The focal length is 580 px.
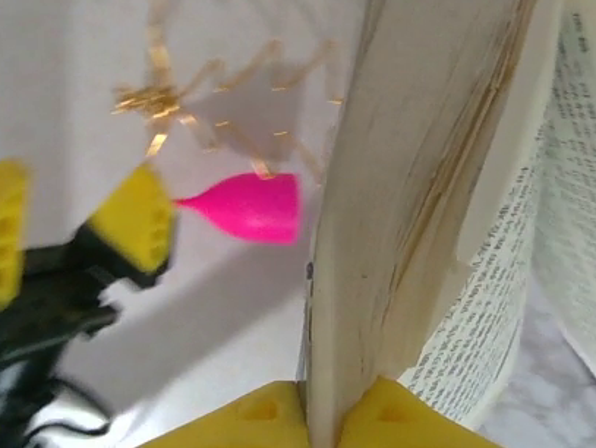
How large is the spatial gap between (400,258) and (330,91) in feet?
2.370

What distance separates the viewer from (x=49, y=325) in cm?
30.4

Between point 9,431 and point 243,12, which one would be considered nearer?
point 9,431

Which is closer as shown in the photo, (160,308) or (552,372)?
(552,372)

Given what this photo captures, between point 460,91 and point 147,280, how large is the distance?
30.3 cm

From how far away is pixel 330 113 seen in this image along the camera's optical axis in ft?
2.591

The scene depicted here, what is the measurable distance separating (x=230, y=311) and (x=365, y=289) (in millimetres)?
705

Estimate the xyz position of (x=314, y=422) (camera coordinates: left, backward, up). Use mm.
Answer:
(-2, -78, -26)

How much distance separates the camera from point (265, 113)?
76.6cm

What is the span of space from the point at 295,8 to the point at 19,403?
0.604 meters

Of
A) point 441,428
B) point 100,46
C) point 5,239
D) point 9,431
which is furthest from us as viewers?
point 100,46

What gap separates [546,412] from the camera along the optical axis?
1.441 ft

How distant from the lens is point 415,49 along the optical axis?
8.5cm

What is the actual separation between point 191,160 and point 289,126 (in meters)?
0.139

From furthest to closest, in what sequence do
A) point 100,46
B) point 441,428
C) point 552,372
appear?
point 100,46 → point 552,372 → point 441,428

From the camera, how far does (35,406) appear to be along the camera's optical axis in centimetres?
33.4

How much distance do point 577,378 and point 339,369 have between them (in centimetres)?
38.7

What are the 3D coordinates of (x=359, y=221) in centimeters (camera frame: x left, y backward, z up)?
(-0.9, -8.4, 0.0)

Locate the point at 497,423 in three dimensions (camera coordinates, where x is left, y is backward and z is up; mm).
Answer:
(-173, -501, -173)

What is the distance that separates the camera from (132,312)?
2.428 ft

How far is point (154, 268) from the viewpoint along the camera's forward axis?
1.184 ft

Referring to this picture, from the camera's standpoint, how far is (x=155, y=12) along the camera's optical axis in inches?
28.21

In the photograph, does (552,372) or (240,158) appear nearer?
(552,372)
